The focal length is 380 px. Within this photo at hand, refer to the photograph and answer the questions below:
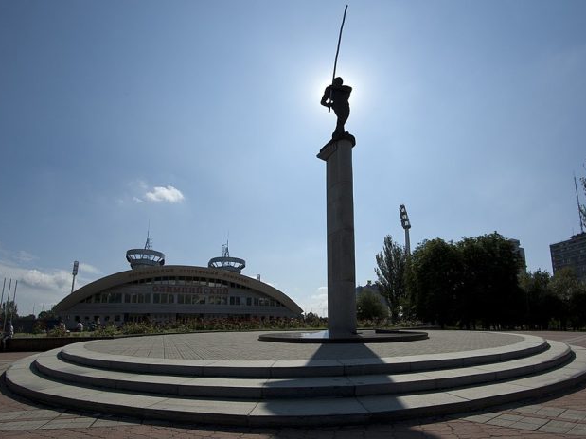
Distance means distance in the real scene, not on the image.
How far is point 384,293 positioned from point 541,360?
40.9 metres

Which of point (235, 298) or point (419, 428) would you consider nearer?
point (419, 428)

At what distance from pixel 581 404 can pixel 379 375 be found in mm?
3042

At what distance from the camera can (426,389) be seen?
5.91 m

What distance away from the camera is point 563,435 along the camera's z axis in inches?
161

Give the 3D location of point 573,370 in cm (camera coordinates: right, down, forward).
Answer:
(566, 305, 724)

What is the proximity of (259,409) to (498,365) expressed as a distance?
16.2ft

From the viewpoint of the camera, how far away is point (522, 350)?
8.26 metres

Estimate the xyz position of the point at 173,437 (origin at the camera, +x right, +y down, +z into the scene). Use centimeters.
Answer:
(-143, 264, 466)

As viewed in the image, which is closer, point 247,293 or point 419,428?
point 419,428

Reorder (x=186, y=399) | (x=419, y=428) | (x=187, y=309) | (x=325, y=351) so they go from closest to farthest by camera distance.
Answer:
(x=419, y=428) < (x=186, y=399) < (x=325, y=351) < (x=187, y=309)

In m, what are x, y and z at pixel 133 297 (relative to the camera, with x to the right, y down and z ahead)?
(-24.14, 11.88, 58.83)

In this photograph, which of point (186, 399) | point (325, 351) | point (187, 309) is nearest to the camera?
point (186, 399)

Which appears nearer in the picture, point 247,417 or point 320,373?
point 247,417

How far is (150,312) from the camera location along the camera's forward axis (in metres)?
58.8

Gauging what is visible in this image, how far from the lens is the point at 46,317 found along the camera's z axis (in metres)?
57.4

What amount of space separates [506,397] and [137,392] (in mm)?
5915

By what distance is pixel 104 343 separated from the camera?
1298cm

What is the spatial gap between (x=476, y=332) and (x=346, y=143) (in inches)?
416

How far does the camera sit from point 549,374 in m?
7.06

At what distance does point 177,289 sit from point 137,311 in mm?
6392

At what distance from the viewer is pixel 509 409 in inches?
207

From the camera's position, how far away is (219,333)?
19.4 m
